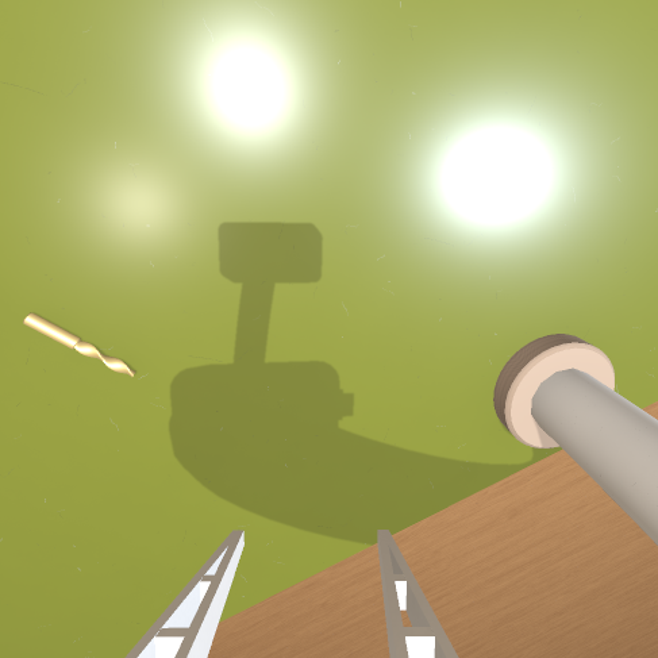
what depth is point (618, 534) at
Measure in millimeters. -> Somewhere near 1672 mm.
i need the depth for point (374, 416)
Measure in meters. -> 0.322 m.
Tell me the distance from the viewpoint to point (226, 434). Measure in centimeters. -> Somewhere near 30.9 cm.
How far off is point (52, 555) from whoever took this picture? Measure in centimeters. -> Approximately 32.4 cm.
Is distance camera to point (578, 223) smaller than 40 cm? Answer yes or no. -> Yes
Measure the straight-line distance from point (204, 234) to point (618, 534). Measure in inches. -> My estimate is 80.4 in.
